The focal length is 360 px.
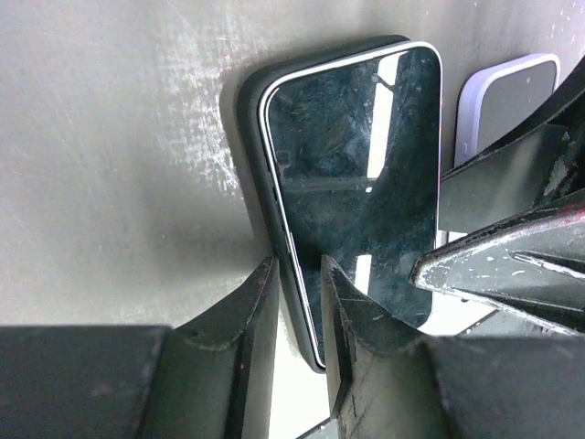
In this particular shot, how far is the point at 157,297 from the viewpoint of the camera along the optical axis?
128 mm

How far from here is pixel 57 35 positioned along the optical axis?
0.088 m

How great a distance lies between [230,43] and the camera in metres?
0.111

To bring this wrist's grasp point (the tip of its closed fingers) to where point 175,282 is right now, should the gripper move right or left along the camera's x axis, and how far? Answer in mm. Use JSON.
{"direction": "left", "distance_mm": 45}

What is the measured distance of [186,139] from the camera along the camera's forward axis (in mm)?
114

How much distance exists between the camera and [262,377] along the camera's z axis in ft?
0.289

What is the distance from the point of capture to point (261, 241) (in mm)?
145

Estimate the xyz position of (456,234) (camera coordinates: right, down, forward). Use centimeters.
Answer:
(9.0, 0.8, 20.0)

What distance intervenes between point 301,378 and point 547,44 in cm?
23.8

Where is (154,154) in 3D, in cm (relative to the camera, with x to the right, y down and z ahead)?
(-4.4, -2.0, 11.0)

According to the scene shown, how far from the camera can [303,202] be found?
13.0 centimetres

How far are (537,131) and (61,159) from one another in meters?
0.179

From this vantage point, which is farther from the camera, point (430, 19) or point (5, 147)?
point (430, 19)

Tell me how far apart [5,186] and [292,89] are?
8.4 centimetres

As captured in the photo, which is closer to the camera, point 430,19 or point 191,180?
point 191,180

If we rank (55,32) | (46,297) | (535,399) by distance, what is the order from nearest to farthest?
1. (535,399)
2. (55,32)
3. (46,297)

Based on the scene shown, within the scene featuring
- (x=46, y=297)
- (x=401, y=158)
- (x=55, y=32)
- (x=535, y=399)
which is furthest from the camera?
(x=401, y=158)

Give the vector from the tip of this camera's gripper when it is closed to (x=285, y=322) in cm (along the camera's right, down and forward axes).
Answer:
(-0.6, 2.9, 2.1)

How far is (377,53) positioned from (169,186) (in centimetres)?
8.3

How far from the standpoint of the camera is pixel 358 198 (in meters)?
0.141

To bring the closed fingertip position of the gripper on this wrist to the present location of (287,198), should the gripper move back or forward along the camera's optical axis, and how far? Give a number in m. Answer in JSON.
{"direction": "back", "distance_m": 0.023}

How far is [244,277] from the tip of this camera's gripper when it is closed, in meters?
0.023

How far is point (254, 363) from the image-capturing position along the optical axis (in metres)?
0.075

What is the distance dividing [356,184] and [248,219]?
44 mm

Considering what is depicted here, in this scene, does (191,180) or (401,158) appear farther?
(401,158)

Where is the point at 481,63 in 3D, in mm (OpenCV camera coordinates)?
(94, -80, 180)

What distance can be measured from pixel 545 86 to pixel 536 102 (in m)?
0.010
